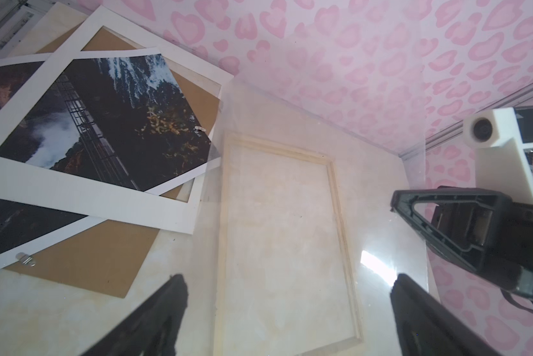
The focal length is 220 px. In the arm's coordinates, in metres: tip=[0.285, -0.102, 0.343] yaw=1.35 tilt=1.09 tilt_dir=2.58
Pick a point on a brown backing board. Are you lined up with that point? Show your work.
Brown backing board: at (95, 261)
Spot straight below the gripper: (171, 295)
Offset right in the picture ~ -0.108 m
Offset up in the picture ~ 0.040 m
Picture right, in the arm's axes = (cos(yaw), sin(yaw)) = (cos(1.35), sin(1.35)) = (0.219, 0.976)
Picture up, in the arm's axes = (-sin(yaw), cos(yaw)) = (-0.976, 0.219)
Move = offset right * picture right + offset up * picture up = -0.108 * (0.219, 0.976) + 0.040 * (-0.976, 0.219) = (-0.063, -0.097) m
Goal = tip + move = (0.285, -0.102) + (-0.063, -0.097) = (0.222, -0.199) m
Length of the move = sqrt((-0.063)**2 + (-0.097)**2) = 0.116 m
Lined up (within 0.02 m)? 0.116 >= 0.02, so no
